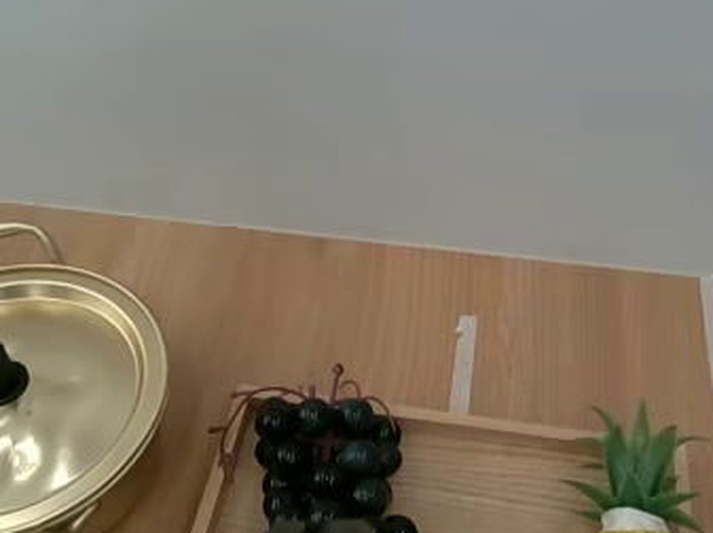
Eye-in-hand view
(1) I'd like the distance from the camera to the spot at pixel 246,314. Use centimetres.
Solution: 54.8 centimetres
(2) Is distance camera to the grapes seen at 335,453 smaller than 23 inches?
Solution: Yes
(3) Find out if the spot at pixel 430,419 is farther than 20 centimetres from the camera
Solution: Yes
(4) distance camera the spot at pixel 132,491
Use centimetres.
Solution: 43.9 centimetres
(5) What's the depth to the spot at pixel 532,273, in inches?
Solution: 22.2 inches
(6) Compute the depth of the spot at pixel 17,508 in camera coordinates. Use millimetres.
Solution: 382 millimetres
